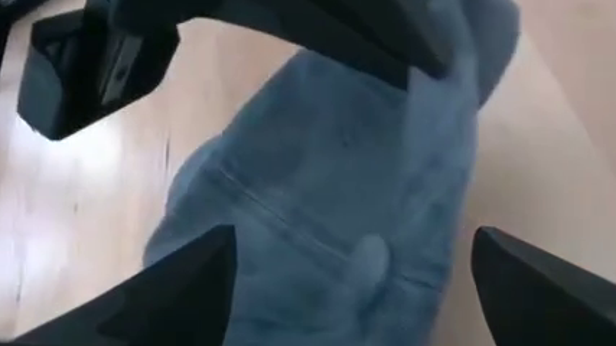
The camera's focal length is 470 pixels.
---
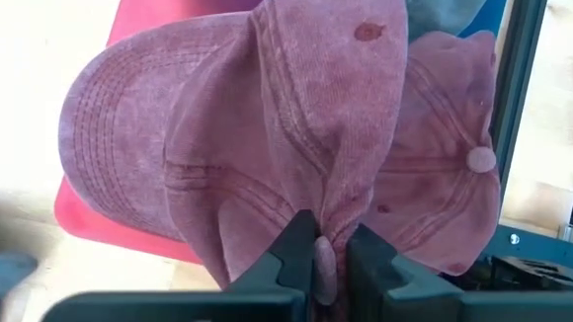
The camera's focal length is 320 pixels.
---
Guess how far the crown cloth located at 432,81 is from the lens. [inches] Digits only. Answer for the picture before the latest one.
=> 4.9
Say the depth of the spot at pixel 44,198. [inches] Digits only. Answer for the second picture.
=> 10.5
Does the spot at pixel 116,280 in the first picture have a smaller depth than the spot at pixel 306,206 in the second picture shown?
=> no
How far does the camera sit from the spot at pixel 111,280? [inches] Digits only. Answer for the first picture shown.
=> 12.3
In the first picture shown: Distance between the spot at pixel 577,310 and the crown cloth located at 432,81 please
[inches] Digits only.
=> 2.8
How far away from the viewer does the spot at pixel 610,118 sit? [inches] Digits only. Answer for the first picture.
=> 8.3
